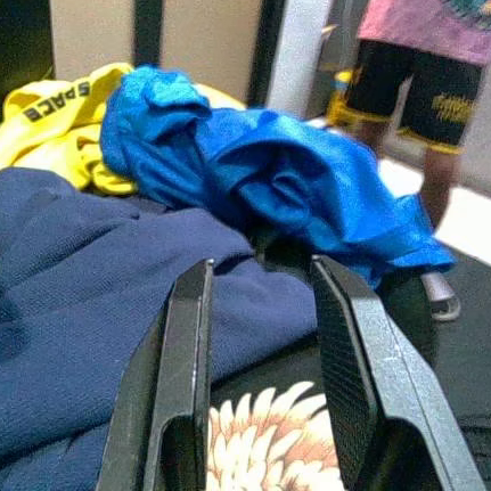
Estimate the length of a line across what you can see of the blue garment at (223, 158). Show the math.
Actual size ≈ 30.4 cm
Edge pixels: (104, 113), (436, 240)
Size in the image = √((436 − 104)² + (240 − 113)²) = 355 px
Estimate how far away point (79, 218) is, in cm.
21.2
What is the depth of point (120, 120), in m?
0.361
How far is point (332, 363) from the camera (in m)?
0.090
